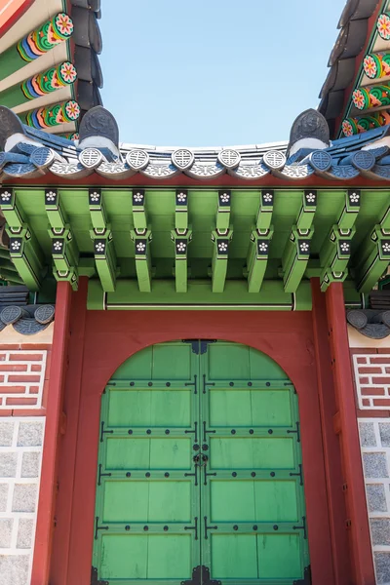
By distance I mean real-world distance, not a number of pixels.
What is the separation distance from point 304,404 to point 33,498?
2.28 metres

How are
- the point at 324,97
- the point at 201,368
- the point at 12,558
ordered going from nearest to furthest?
1. the point at 12,558
2. the point at 201,368
3. the point at 324,97

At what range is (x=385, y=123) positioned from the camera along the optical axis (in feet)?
22.2

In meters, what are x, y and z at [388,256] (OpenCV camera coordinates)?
(1.51, -0.28, 5.46)

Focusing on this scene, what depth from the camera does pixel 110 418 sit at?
574 centimetres

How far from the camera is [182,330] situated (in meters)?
6.06

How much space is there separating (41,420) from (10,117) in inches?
90.6

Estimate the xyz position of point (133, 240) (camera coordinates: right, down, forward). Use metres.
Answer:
(-0.50, -0.42, 5.59)

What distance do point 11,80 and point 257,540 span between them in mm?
5016

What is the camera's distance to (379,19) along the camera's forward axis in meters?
6.25

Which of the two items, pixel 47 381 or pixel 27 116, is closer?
pixel 47 381

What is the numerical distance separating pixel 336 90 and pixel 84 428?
4.36 metres

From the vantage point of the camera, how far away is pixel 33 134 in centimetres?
564

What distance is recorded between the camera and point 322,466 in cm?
557

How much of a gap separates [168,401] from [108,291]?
1.08 metres

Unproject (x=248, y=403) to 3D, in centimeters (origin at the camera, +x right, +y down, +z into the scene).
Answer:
(44, 92, 580)

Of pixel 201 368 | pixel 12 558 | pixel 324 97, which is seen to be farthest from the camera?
pixel 324 97

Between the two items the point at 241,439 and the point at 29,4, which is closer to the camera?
the point at 241,439

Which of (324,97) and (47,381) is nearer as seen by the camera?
(47,381)

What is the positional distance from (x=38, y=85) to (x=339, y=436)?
4.70 m

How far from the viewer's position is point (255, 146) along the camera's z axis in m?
8.22

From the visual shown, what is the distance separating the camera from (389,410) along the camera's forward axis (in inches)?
216

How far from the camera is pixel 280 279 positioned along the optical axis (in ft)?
20.3
